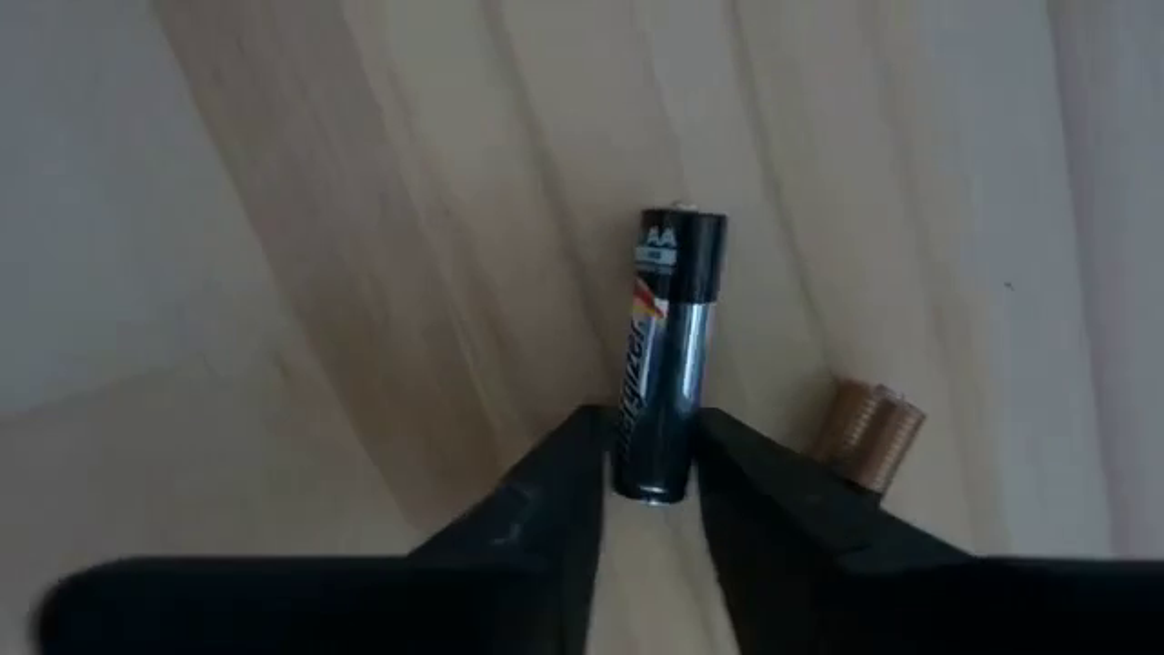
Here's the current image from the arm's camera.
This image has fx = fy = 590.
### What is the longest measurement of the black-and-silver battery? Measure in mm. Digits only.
45

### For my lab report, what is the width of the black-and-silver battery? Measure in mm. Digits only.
12

